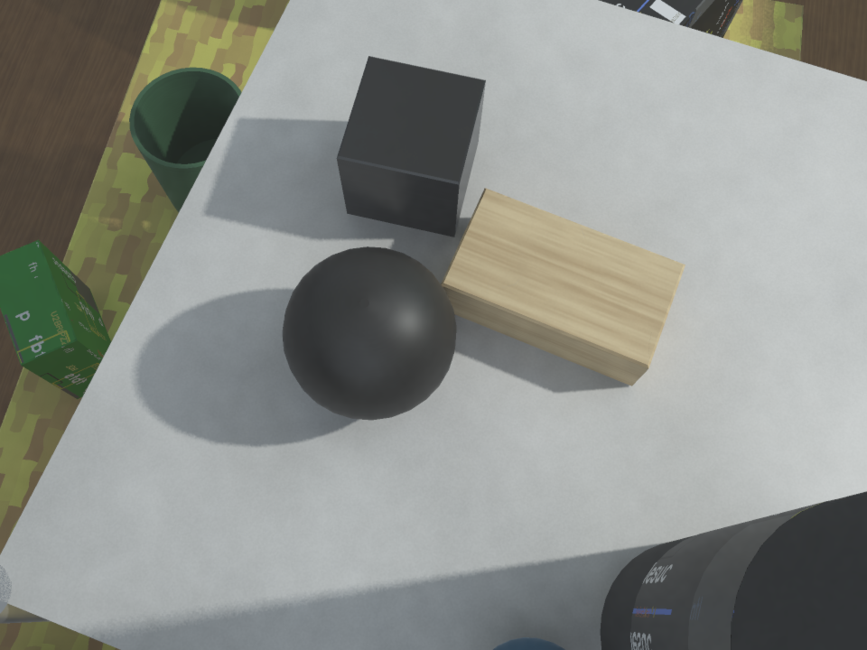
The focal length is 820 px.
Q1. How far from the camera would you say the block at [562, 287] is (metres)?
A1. Approximately 0.270 m.

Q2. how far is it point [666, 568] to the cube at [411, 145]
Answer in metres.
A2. Approximately 0.150 m.

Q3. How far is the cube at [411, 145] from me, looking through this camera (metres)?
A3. Approximately 0.267 m.

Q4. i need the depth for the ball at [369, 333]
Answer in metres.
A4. Approximately 0.232 m.

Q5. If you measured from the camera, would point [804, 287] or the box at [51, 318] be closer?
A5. Point [804, 287].

